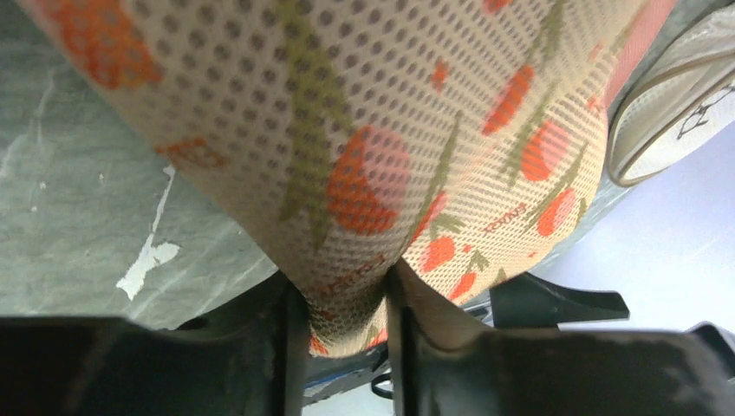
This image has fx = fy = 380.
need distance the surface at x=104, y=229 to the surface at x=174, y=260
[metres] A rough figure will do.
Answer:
0.03 m
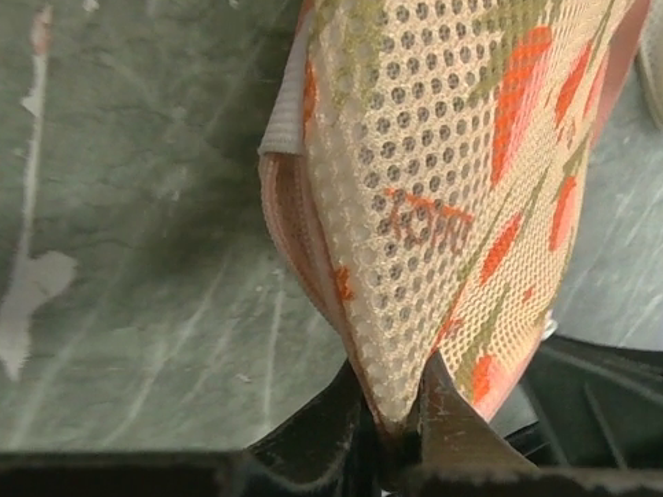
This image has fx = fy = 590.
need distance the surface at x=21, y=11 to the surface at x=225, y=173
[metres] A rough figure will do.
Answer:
0.06 m
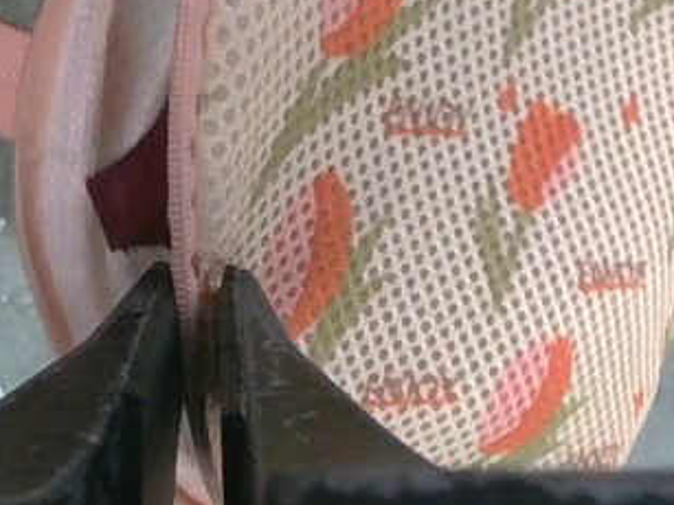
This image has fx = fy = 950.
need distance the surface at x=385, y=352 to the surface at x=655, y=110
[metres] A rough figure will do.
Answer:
0.08 m
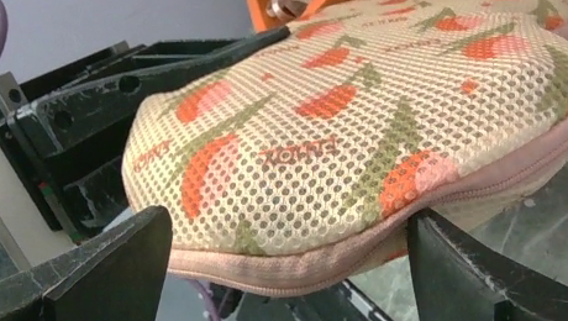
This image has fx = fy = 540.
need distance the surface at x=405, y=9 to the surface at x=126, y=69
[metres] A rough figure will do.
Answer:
0.14 m
